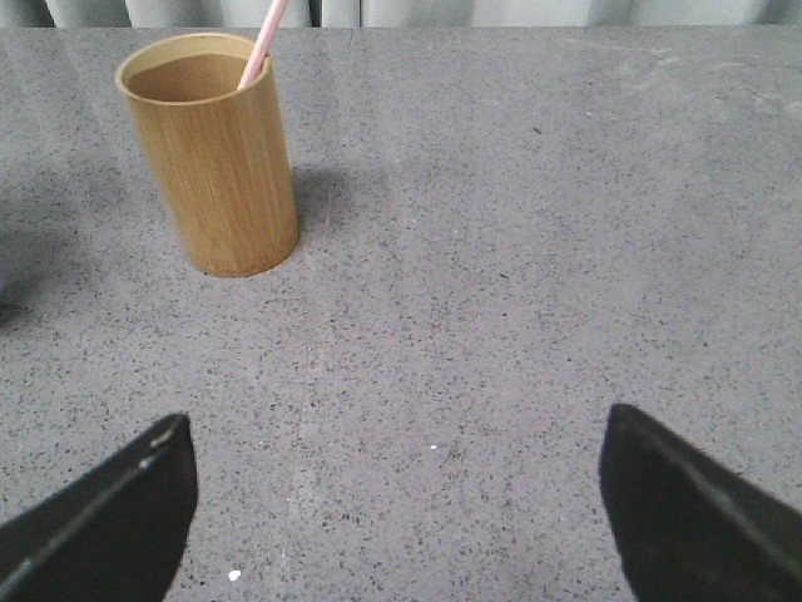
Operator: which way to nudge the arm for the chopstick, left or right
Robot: Left
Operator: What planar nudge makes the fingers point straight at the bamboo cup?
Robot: 10.2 cm left and 1.4 cm up
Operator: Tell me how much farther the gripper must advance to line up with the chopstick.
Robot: 26.3 cm
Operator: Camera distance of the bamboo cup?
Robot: 34.0 cm
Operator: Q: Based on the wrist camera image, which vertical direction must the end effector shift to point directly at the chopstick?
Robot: Up
